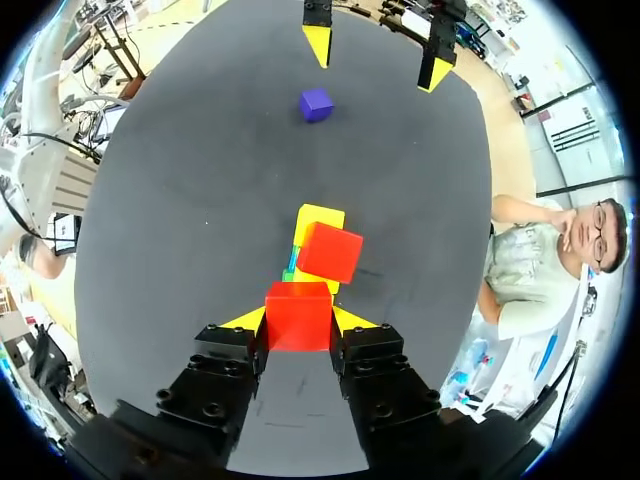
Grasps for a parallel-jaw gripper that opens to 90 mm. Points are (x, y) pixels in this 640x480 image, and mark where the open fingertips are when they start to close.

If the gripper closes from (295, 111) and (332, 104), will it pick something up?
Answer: Yes

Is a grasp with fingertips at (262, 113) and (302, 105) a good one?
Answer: No

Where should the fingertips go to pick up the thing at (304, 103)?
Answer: [[287, 115], [340, 103]]

